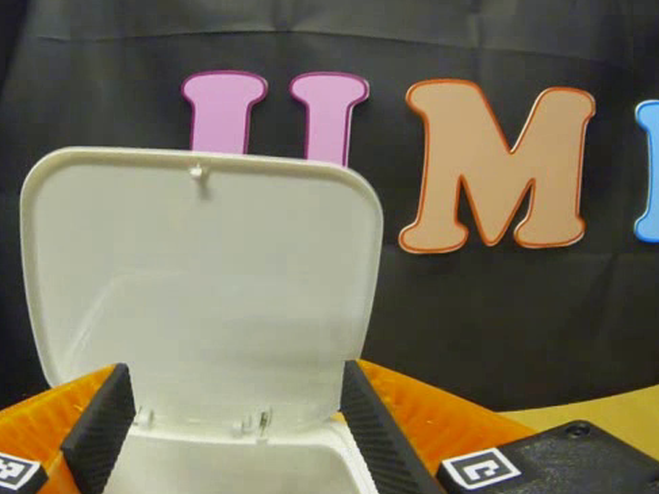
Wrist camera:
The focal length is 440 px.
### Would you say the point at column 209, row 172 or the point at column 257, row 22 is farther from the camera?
The point at column 257, row 22.

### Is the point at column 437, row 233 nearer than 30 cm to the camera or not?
Nope.

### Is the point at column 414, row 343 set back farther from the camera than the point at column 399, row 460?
Yep.

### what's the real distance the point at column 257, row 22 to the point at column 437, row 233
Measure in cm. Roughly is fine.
50 cm.

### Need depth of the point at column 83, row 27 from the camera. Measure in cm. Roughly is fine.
63 cm.

